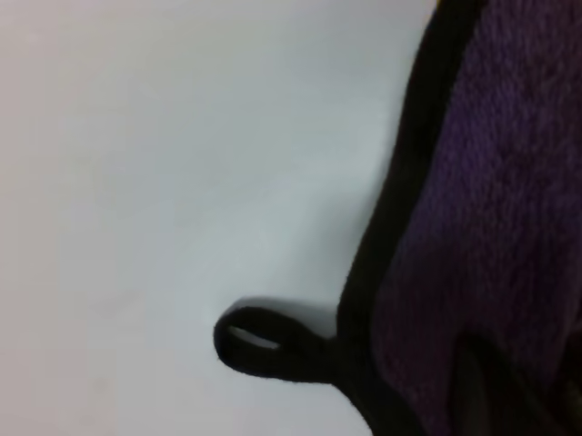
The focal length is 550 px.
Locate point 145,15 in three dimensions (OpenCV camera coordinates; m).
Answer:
(-0.040, -0.060, 0.161)

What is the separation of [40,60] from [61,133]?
0.073ft

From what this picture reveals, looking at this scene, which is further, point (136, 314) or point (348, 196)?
point (136, 314)

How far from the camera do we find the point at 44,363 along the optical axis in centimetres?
20.0

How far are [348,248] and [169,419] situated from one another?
0.091 meters

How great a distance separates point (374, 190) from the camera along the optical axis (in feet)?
0.533

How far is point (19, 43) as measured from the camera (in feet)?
0.556

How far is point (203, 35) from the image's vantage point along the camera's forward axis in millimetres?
159

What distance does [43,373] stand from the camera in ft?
0.659

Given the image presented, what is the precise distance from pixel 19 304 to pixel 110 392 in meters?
0.044

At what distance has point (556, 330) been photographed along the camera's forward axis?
0.123 metres

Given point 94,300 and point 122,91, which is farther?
point 94,300

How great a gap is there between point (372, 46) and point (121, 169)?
0.277 feet

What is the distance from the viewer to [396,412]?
0.479ft

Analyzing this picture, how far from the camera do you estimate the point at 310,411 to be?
7.32 inches

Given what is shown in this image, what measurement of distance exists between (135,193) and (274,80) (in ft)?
0.188

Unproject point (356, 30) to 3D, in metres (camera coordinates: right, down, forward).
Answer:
(0.019, -0.053, 0.152)

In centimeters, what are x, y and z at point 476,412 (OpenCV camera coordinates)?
(3.1, 3.1, 9.2)

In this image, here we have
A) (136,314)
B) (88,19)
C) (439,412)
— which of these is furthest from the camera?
(136,314)

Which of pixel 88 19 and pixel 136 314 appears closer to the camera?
pixel 88 19

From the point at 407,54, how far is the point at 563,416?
96mm

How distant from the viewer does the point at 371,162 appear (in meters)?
0.160

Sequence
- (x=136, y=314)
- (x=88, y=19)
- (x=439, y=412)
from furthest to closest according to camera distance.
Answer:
(x=136, y=314), (x=88, y=19), (x=439, y=412)
